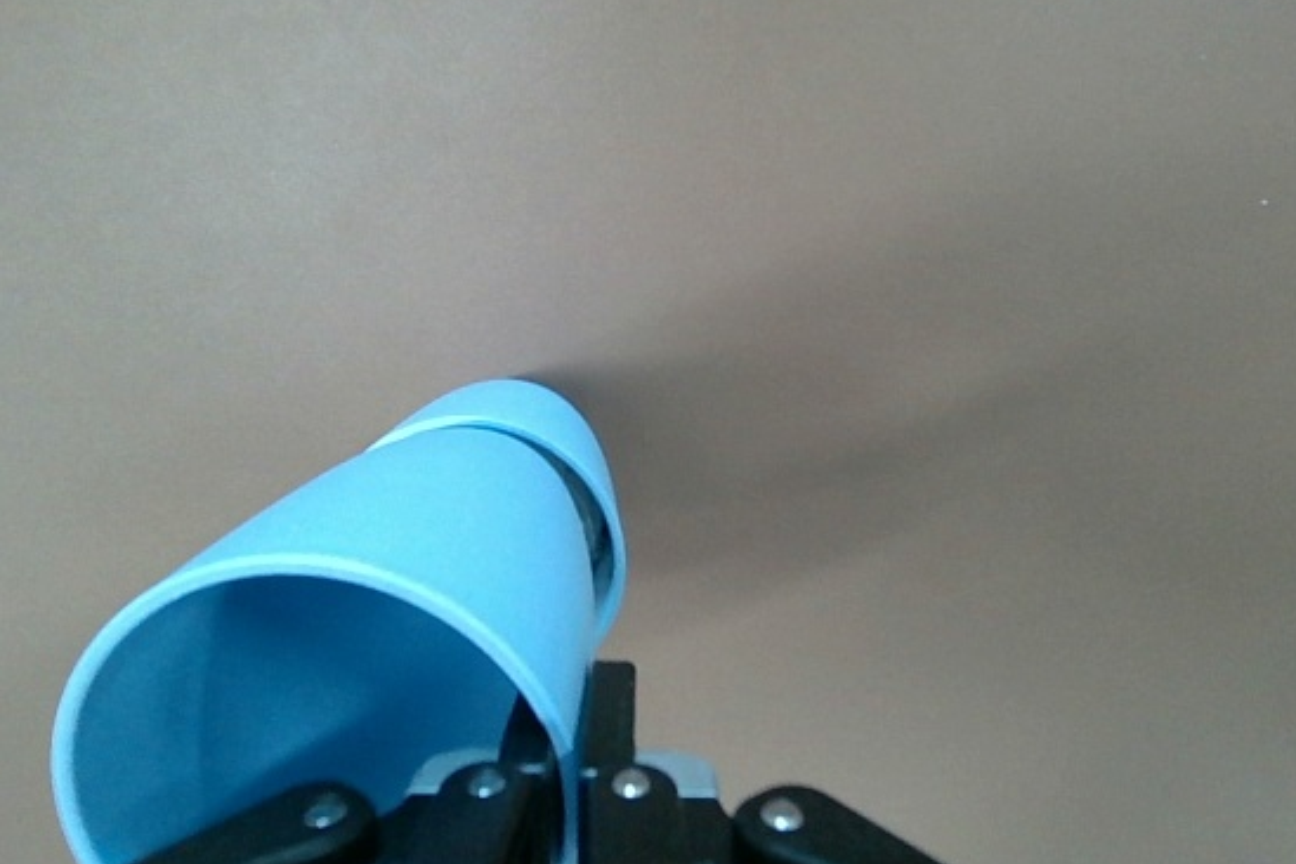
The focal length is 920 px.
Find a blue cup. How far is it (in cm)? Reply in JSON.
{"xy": [360, 636], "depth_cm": 19.3}
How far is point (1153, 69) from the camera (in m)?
0.313
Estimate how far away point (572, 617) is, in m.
0.151
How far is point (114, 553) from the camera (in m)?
0.338
